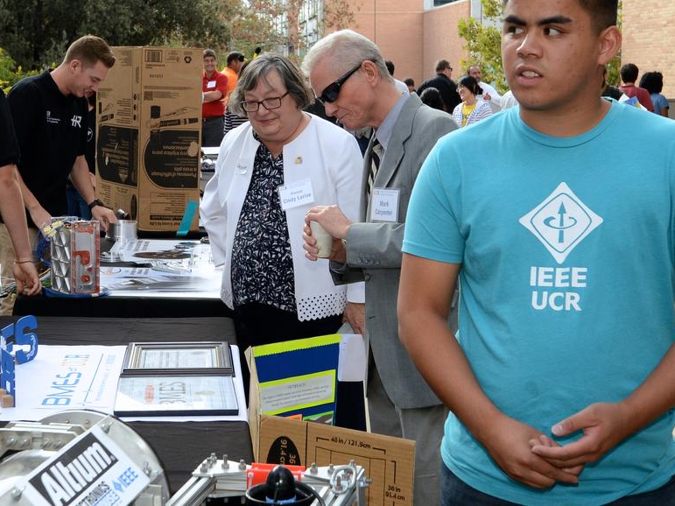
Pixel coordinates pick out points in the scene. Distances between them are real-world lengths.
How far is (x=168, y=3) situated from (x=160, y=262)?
18533mm

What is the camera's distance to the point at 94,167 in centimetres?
798

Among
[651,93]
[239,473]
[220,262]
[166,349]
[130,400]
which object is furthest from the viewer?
[651,93]

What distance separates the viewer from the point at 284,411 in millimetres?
3519

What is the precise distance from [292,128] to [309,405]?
86cm

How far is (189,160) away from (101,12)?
15.8 meters

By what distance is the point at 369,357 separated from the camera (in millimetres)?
3294

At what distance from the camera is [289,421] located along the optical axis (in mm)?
2736

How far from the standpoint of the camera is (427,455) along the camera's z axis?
10.2 ft

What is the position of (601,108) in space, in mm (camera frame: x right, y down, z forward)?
(440, -240, 2186)

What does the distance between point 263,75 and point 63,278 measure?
3.63 feet

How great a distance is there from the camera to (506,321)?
2124 mm

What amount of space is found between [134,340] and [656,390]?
2.02 metres

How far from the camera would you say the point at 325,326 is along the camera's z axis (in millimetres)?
4030

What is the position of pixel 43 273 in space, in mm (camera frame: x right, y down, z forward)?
(-1053, 73, 4594)

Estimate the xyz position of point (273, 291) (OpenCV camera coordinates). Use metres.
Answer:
(-0.20, 0.12, 3.99)

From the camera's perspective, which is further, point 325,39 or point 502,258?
point 325,39

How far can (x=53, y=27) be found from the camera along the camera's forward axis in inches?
822

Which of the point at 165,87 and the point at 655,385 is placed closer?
the point at 655,385

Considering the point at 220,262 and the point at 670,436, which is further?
the point at 220,262

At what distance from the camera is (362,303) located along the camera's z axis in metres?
3.65

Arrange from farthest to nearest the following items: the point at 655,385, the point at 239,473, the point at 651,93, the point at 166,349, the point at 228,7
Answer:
the point at 228,7, the point at 651,93, the point at 166,349, the point at 655,385, the point at 239,473

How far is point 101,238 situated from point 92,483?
4.68 m
